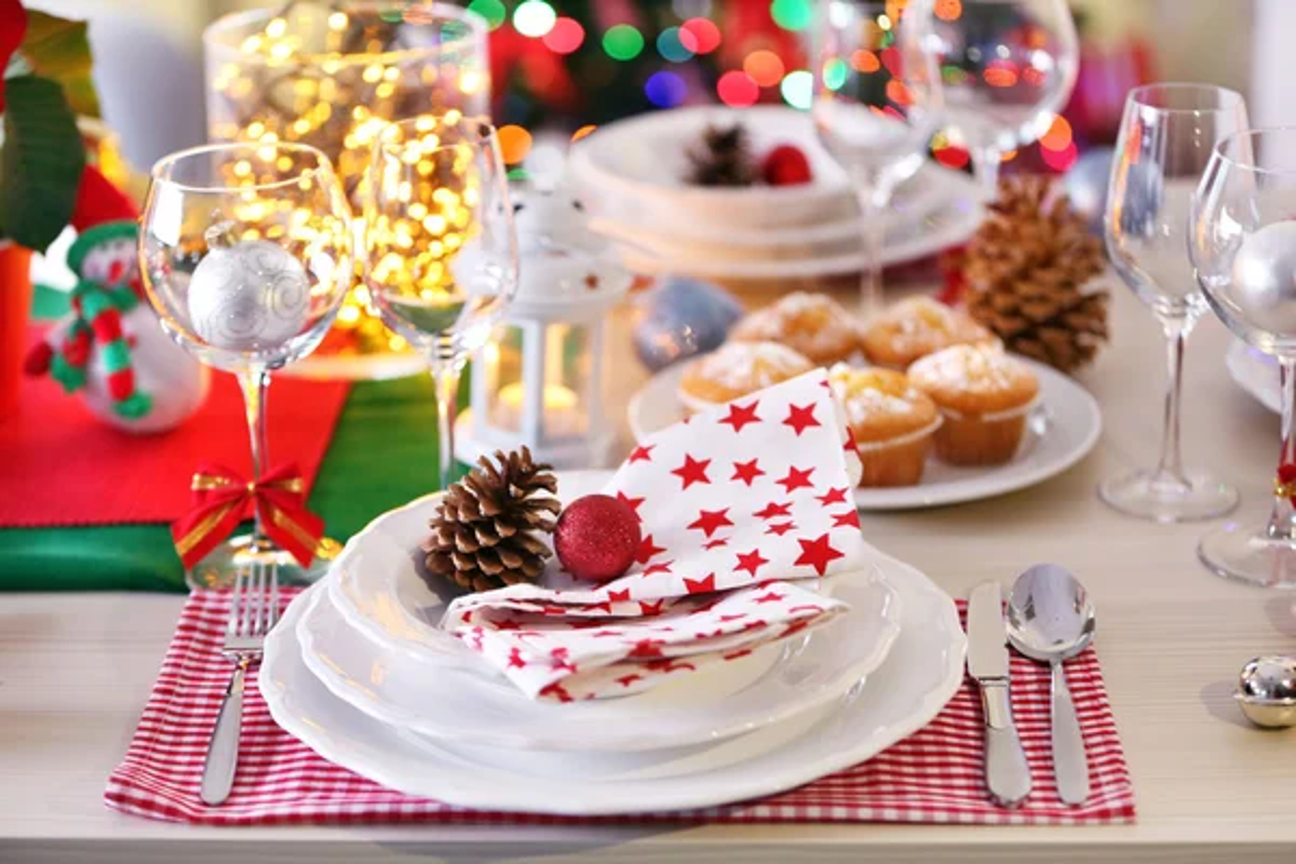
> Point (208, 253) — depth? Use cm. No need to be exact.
Roughly 112 cm.
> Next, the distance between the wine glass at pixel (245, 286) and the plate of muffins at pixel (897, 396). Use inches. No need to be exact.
~14 in
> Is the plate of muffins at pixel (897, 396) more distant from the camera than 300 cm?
no
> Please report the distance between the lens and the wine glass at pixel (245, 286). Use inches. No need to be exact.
Roughly 44 in.
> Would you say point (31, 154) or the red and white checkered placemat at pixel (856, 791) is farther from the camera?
Point (31, 154) is the farther one.
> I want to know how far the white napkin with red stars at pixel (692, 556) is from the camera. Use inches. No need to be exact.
I'd estimate 42 in.
